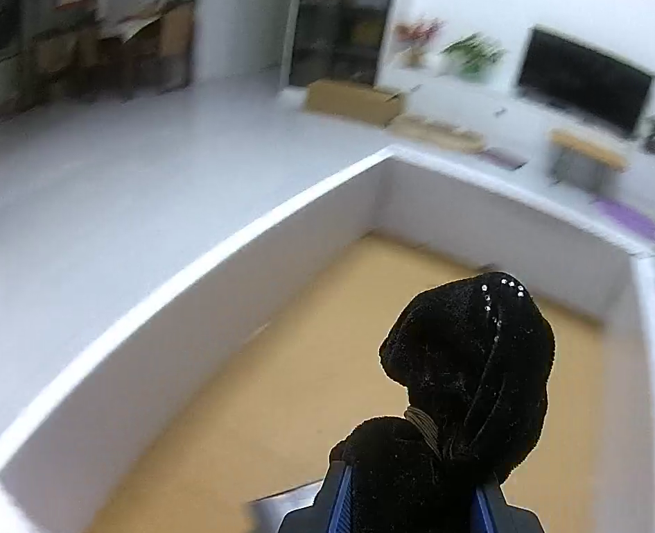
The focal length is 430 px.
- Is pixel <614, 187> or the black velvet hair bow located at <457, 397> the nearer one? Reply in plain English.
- The black velvet hair bow located at <457, 397>, it seems.
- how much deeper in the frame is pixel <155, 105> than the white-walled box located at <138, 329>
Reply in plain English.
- Roughly 9.9 ft.
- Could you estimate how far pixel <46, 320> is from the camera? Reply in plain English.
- Roughly 4.2 ft.
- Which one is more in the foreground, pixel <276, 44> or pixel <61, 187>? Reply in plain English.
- It's pixel <61, 187>.
